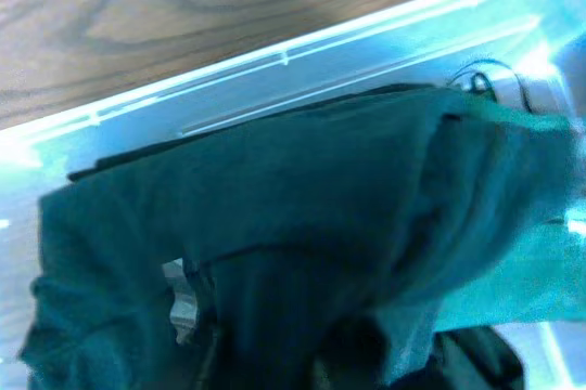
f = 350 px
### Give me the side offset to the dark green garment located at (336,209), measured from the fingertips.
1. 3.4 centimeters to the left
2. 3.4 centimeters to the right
2. 3.4 centimeters to the right

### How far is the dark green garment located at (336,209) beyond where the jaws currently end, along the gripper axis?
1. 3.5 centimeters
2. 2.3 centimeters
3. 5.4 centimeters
3. 5.4 centimeters

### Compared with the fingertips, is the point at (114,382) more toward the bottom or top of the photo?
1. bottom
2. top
1. bottom

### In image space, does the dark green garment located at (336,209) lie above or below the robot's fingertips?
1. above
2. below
1. above

